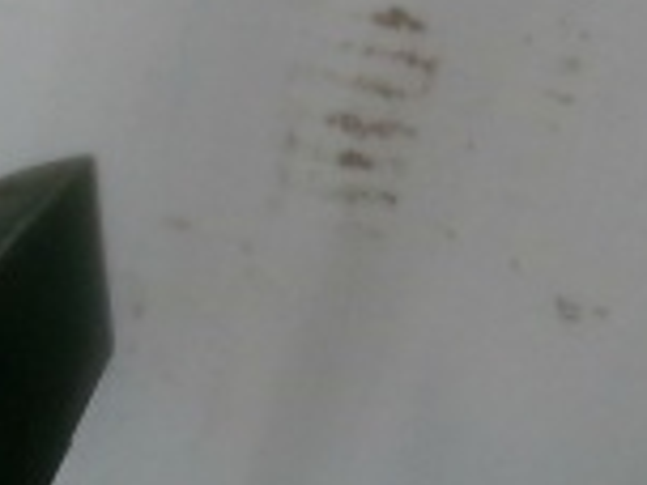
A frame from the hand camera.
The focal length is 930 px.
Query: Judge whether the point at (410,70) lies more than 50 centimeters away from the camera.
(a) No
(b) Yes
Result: a
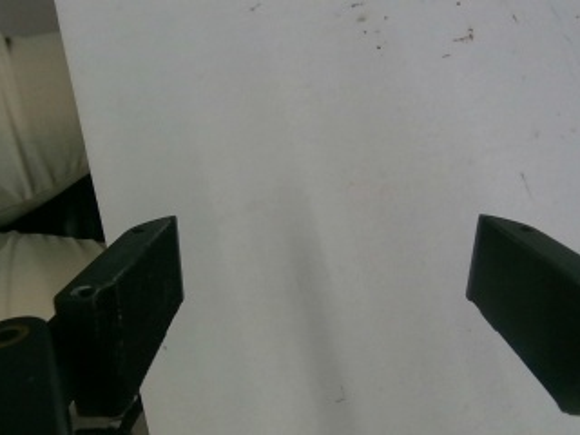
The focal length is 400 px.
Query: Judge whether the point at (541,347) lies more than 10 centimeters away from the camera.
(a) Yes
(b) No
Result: b
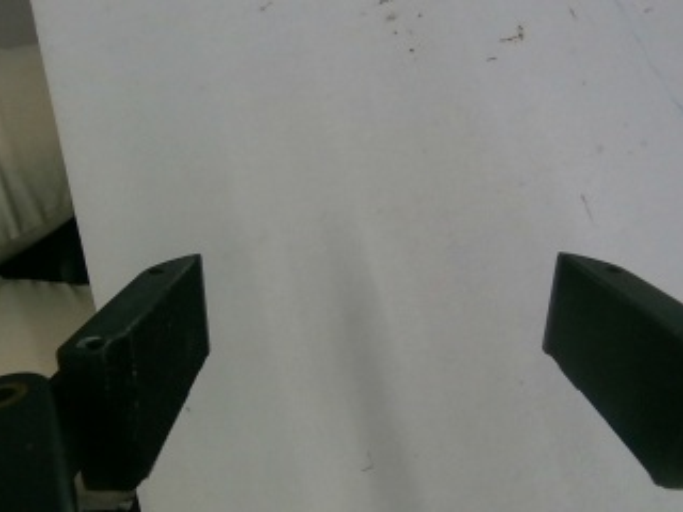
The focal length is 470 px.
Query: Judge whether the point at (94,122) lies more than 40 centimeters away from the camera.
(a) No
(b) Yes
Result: a
